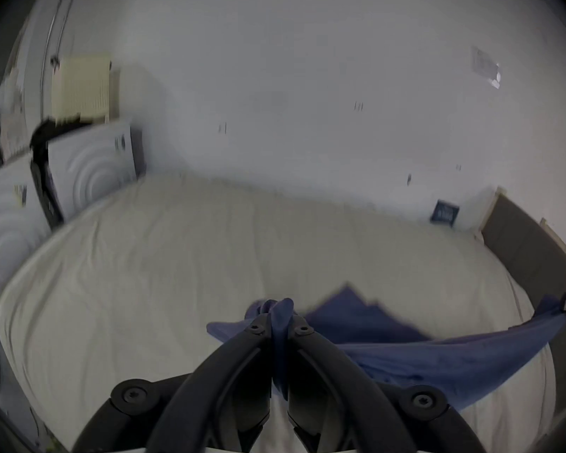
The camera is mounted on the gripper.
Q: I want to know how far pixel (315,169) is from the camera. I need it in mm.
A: 936
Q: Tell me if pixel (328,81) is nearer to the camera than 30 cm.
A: no
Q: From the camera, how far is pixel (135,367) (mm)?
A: 222
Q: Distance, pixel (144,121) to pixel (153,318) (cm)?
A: 123.4
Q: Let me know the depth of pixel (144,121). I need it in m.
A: 0.958
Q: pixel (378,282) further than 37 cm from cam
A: yes
